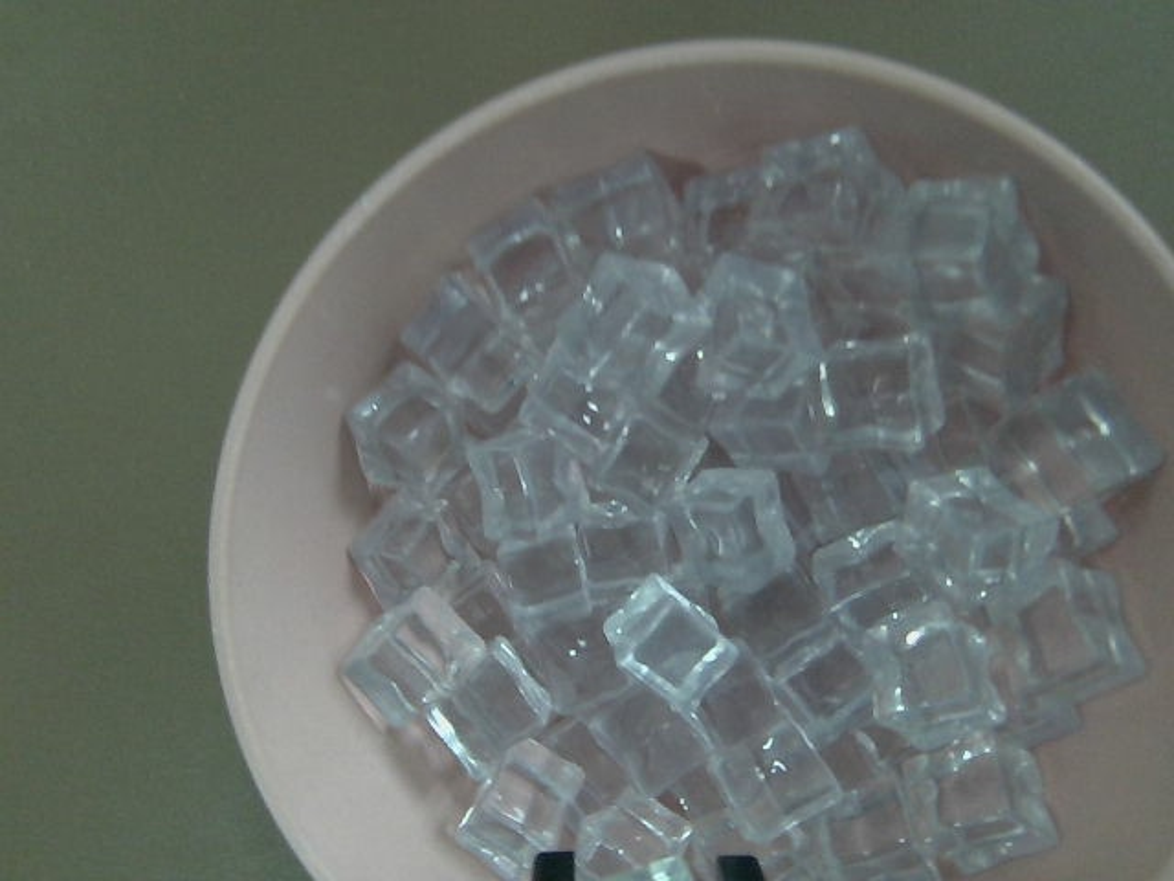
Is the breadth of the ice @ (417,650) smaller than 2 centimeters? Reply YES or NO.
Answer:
NO.
